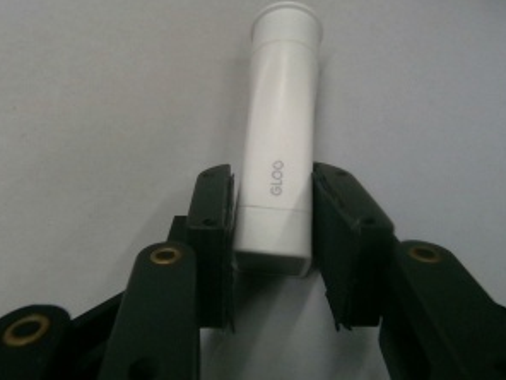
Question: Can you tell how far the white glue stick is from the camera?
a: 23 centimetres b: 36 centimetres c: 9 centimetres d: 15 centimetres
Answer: c

